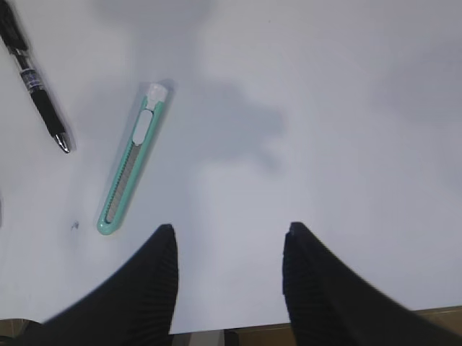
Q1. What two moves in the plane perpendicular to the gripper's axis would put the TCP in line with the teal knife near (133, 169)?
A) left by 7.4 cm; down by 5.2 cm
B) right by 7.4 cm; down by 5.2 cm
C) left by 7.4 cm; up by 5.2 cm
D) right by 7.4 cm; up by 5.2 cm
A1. A) left by 7.4 cm; down by 5.2 cm

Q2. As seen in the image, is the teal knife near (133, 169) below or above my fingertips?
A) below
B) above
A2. B) above

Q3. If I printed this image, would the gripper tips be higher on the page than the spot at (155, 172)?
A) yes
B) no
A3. B) no

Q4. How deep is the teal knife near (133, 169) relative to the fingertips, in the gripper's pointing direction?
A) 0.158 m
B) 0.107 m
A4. A) 0.158 m

